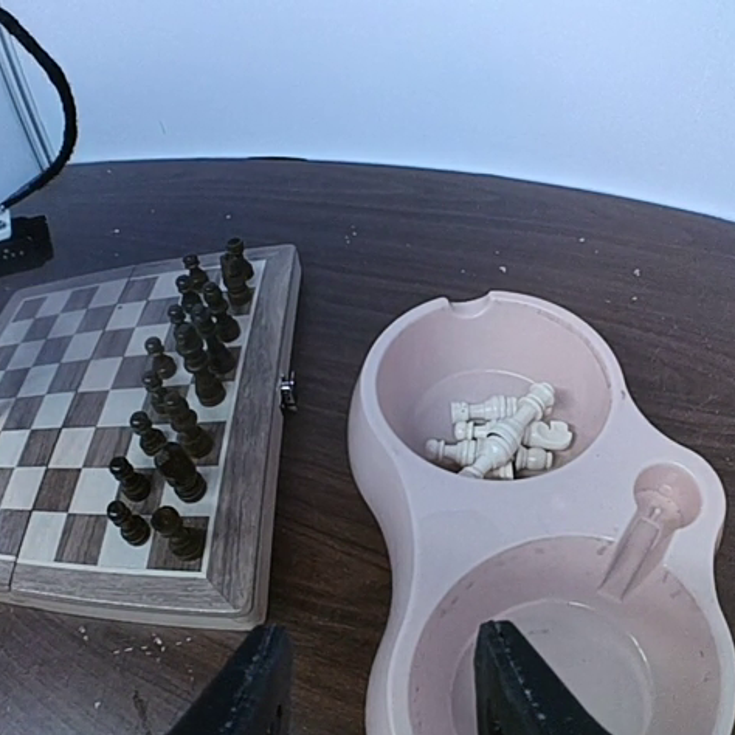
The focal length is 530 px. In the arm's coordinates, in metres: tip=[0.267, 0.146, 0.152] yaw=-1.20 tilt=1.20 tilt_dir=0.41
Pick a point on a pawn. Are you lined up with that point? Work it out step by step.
Pawn: at (135, 531)
Spot straight below the gripper: (412, 710)
Gap right in the image: about -0.134 m
Gap up in the image: about 0.083 m
Image right, in the arm's axes = (cos(yaw), sin(yaw)) = (cos(-1.20), sin(-1.20)) = (0.362, -0.932)
Image up, in the arm's axes = (-sin(yaw), cos(yaw)) = (0.932, 0.362)
Move = gap right * image right + gap up * image up = -0.134 * (0.362, -0.932) + 0.083 * (0.932, 0.362) = (0.029, 0.155) m
Goal = tip + move = (0.267, 0.146) + (0.029, 0.155) = (0.296, 0.301) m
Distance to move = sqrt(0.029^2 + 0.155^2) = 0.158 m
Lined up (within 0.02 m)? 0.158 >= 0.02, so no
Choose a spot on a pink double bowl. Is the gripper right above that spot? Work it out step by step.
Pink double bowl: at (593, 551)
Spot straight below the gripper: (412, 710)
Gap right in the image: about 0.078 m
Gap up in the image: about 0.060 m
Image right, in the arm's axes = (cos(yaw), sin(yaw)) = (cos(-1.20), sin(-1.20)) = (0.362, -0.932)
Image up, in the arm's axes = (-sin(yaw), cos(yaw)) = (0.932, 0.362)
Move = gap right * image right + gap up * image up = 0.078 * (0.362, -0.932) + 0.060 * (0.932, 0.362) = (0.084, -0.051) m
Goal = tip + move = (0.267, 0.146) + (0.084, -0.051) = (0.351, 0.095) m
Distance to move = sqrt(0.084^2 + (-0.051)^2) = 0.098 m
Lined up (within 0.02 m)? 0.098 >= 0.02, so no
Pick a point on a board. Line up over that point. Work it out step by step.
Board: at (34, 541)
Spot straight below the gripper: (412, 710)
Gap right in the image: about -0.207 m
Gap up in the image: about 0.077 m
Image right, in the arm's axes = (cos(yaw), sin(yaw)) = (cos(-1.20), sin(-1.20)) = (0.362, -0.932)
Image up, in the arm's axes = (-sin(yaw), cos(yaw)) = (0.932, 0.362)
Move = gap right * image right + gap up * image up = -0.207 * (0.362, -0.932) + 0.077 * (0.932, 0.362) = (-0.003, 0.221) m
Goal = tip + move = (0.267, 0.146) + (-0.003, 0.221) = (0.264, 0.367) m
Distance to move = sqrt((-0.003)^2 + 0.221^2) = 0.221 m
Already lined up (within 0.02 m)? 0.221 >= 0.02, so no
